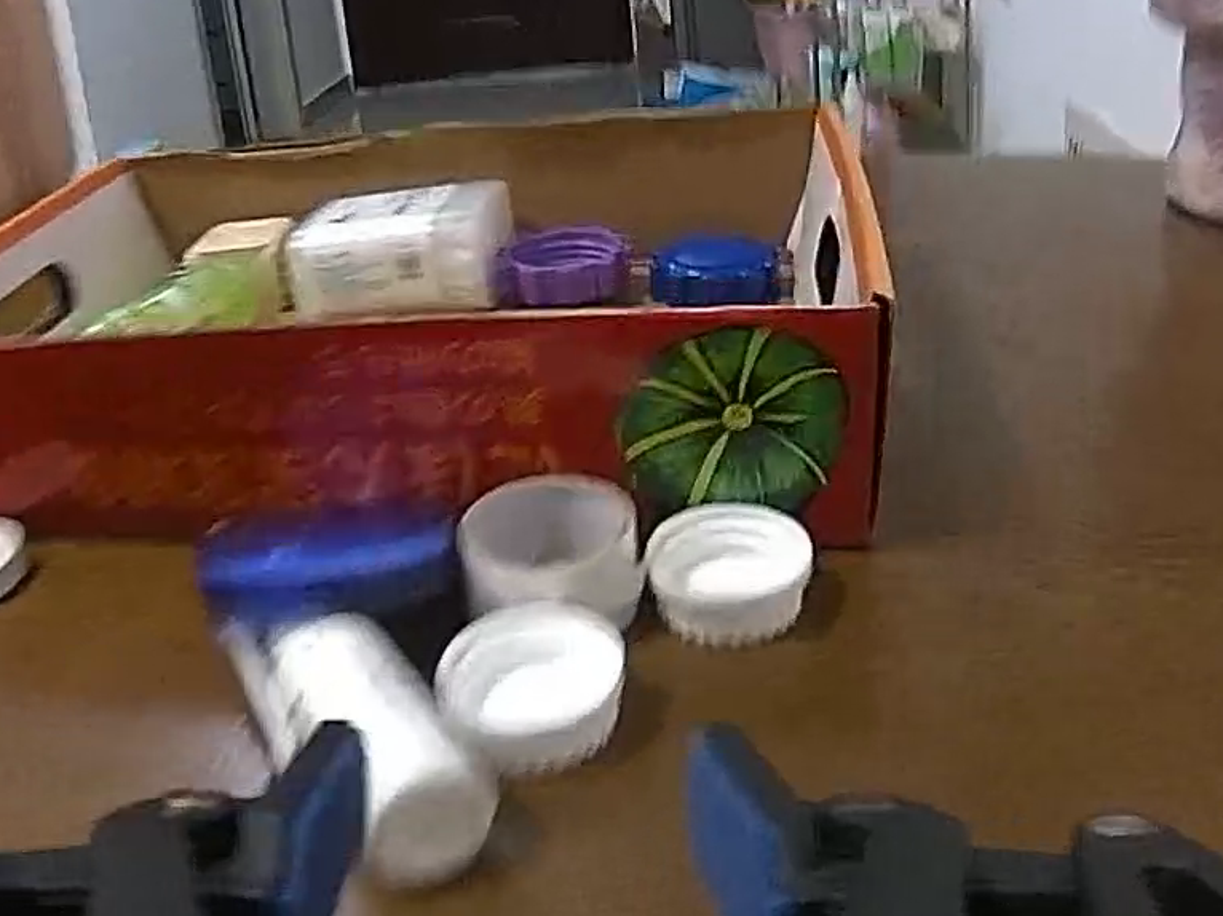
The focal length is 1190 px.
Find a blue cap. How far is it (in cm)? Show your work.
Pixel: (698, 272)
Opposite edges: (652, 271), (778, 271)
Span in pixels = 778 − 652 = 126 px
Actual span ≈ 5.0 cm
Distance = focal length × actual span / span in pixels = 1190 × 5.0 / 126 = 47.2 cm
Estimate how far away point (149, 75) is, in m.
3.121
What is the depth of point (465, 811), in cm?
22.6
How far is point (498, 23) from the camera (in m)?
4.649
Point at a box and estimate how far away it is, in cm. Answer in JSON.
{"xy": [751, 401], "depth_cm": 29.5}
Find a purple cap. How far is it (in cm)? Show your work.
Pixel: (573, 264)
Opposite edges: (497, 266), (628, 266)
Span in pixels = 628 − 497 = 131 px
Actual span ≈ 5.3 cm
Distance = focal length × actual span / span in pixels = 1190 × 5.3 / 131 = 48.1 cm
